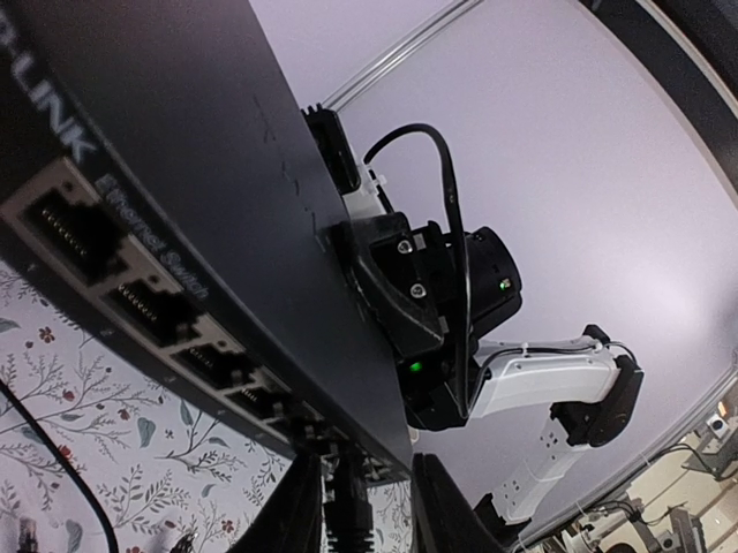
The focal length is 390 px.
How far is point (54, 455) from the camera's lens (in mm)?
193

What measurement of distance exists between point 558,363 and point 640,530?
73.3 cm

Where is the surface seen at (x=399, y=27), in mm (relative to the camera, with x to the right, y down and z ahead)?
(70, -504, 702)

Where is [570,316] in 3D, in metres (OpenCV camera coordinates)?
(0.404, 0.088, 0.702)

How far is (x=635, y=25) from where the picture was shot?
1557 millimetres

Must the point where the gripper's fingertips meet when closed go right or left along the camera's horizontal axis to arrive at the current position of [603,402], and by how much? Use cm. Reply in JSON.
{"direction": "right", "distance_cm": 25.9}

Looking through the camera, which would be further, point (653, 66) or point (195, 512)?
point (653, 66)

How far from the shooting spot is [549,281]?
0.711 metres

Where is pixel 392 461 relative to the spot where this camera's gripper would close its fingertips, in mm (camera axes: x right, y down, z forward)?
(8, 3, 11)

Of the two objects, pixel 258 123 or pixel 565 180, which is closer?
pixel 258 123

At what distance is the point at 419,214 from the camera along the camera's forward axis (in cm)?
75.7

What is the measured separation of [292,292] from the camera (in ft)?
0.224

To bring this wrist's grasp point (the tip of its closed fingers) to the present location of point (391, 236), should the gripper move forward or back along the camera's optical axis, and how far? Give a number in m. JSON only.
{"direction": "forward", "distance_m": 0.076}

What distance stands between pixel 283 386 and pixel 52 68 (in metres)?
0.055

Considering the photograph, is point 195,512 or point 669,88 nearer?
point 195,512

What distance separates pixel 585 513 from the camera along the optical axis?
0.672m

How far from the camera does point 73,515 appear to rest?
0.184m

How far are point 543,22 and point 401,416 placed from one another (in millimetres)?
909

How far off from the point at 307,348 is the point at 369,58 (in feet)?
2.634

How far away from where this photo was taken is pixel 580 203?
2.281ft

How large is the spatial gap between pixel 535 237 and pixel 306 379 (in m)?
0.742

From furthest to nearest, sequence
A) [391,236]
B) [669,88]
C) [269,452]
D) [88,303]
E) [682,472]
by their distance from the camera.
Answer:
[669,88], [682,472], [269,452], [391,236], [88,303]

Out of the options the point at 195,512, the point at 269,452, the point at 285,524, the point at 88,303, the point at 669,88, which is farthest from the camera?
the point at 669,88

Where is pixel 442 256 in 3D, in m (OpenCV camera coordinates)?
(0.038, -0.007, 0.192)

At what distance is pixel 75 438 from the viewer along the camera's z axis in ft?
0.756

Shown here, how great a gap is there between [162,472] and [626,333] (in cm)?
81.6

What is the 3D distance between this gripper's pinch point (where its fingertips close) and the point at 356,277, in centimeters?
6.0
